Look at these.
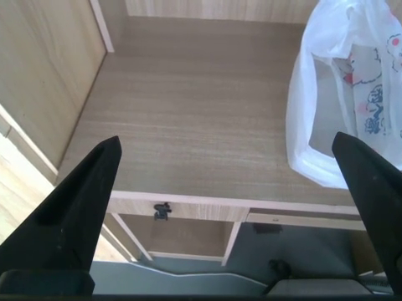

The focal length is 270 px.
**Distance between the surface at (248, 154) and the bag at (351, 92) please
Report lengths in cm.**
The surface at (248, 154) and the bag at (351, 92) are 24.0 cm apart.

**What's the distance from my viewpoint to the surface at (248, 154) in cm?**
Measured from the camera, the surface at (248, 154) is 45.1 cm away.

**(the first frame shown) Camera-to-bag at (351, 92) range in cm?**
The photo places the bag at (351, 92) at a depth of 51.6 cm.

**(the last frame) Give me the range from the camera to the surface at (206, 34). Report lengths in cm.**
The surface at (206, 34) lies at roughly 62.8 cm from the camera.

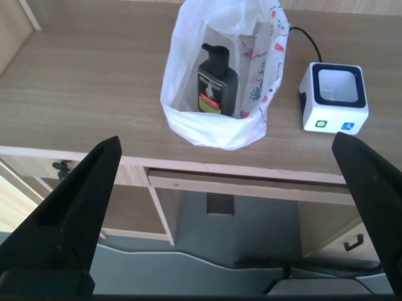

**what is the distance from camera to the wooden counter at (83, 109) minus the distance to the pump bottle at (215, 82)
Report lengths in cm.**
The additional distance from the camera to the wooden counter at (83, 109), beyond the pump bottle at (215, 82), is 8.6 cm.

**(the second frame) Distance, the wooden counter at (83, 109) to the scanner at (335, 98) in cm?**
The Euclidean distance from the wooden counter at (83, 109) to the scanner at (335, 98) measures 43.0 cm.

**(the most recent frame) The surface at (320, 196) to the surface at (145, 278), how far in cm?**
The estimated distance from the surface at (145, 278) to the surface at (320, 196) is 71.6 cm.

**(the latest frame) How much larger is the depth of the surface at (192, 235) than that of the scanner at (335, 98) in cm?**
The additional distance from the camera to the surface at (192, 235), beyond the scanner at (335, 98), is 61.7 cm.

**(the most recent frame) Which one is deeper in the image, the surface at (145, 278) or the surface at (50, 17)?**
As for the surface at (50, 17) and the surface at (145, 278), the farther away is the surface at (145, 278).

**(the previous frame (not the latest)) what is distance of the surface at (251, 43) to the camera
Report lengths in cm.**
Seen from the camera, the surface at (251, 43) lies at a depth of 61.5 cm.

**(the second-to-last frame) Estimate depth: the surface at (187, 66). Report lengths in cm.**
The distance between the lens and the surface at (187, 66) is 56.7 cm.

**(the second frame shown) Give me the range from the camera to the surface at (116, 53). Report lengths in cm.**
The surface at (116, 53) lies at roughly 58.8 cm from the camera.

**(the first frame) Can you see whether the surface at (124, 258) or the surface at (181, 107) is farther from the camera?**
Between the surface at (124, 258) and the surface at (181, 107), the object deeper in the scene is the surface at (124, 258).

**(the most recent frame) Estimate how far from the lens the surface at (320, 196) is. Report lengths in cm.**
The camera is separated from the surface at (320, 196) by 53.4 cm.

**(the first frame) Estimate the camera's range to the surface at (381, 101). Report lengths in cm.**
Looking through the camera, the surface at (381, 101) is about 45.6 cm away.

